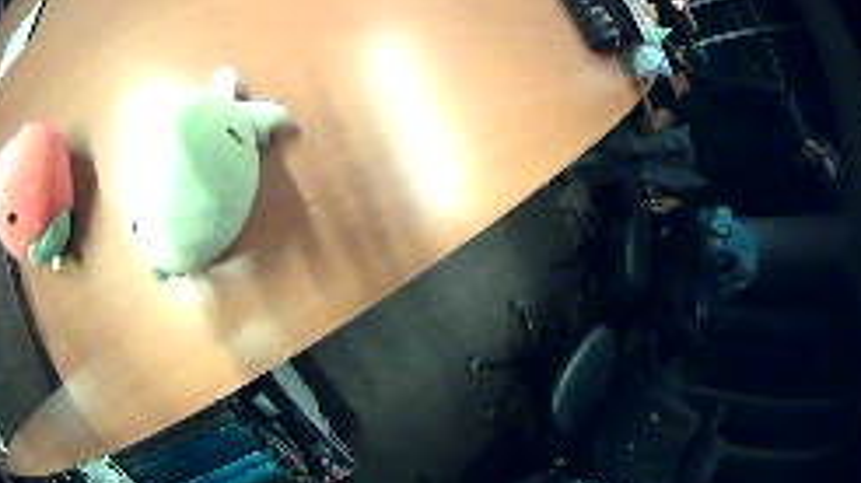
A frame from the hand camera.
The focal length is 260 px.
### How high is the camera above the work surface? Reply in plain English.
The camera is at 26.3cm.

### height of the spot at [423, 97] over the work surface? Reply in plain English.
Its height is 0.0cm.

